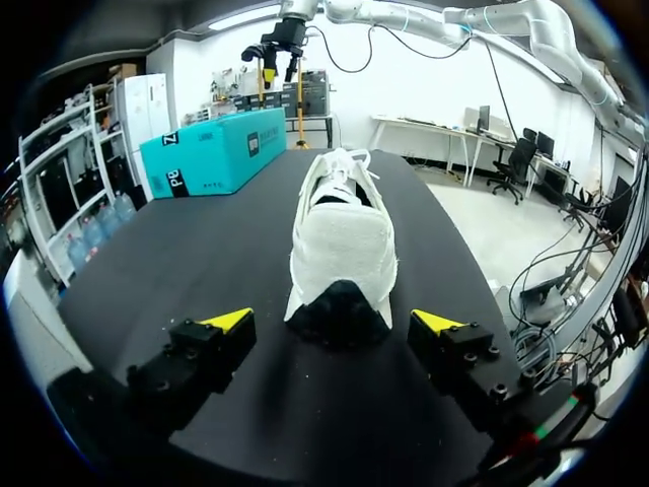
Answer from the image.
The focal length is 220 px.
The 3D distance between the spot at pixel x=355, y=403 and the sneaker at x=341, y=238 comes to 12 centimeters.
Depth comparison of the sneaker at x=341, y=238 and the spot at pixel x=196, y=114: the farther is the spot at pixel x=196, y=114.
From where the picture was taken, the spot at pixel x=358, y=256 is about 13 centimeters away.
As the crow flies, the spot at pixel x=482, y=269 to the spot at pixel x=479, y=246 is 30 centimeters.
Straight-line distance, the spot at pixel x=358, y=256 to the spot at pixel x=385, y=150: 328 centimeters.
The range from the camera to the spot at pixel x=482, y=269 is 125 centimeters.
Measured point to point, the spot at pixel x=196, y=114 and the spot at pixel x=216, y=172 are 346 centimeters apart.
In camera coordinates, the spot at pixel x=479, y=246 has a depth of 146 centimeters.
